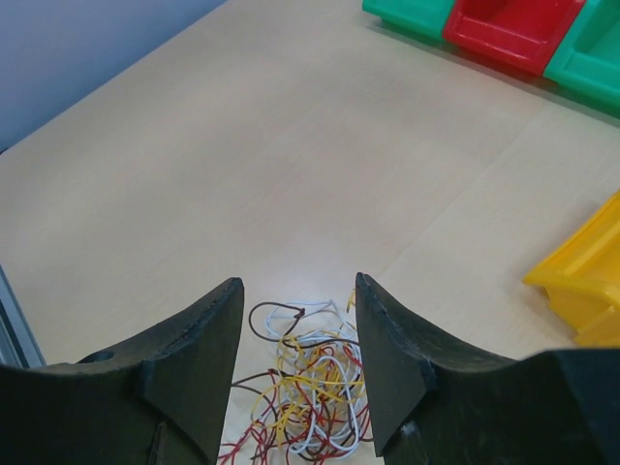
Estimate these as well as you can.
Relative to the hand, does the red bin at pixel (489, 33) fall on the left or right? Right.
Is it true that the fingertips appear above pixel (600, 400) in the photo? Yes.
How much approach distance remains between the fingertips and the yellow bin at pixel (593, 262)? 3.1 inches.
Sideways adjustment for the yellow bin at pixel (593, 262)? 8.3 inches to the right.
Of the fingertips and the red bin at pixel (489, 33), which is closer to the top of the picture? The red bin at pixel (489, 33).
